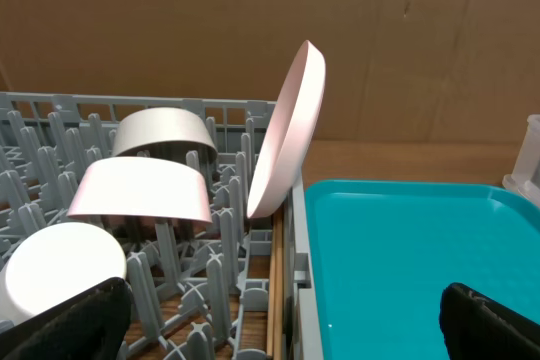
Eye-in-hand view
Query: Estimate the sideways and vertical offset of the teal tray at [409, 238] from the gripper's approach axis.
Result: right: 14.2 cm, down: 15.2 cm
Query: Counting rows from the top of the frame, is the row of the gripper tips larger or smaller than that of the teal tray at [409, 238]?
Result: larger
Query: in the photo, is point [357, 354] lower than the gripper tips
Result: yes
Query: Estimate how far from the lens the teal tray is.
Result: approximately 37.4 cm
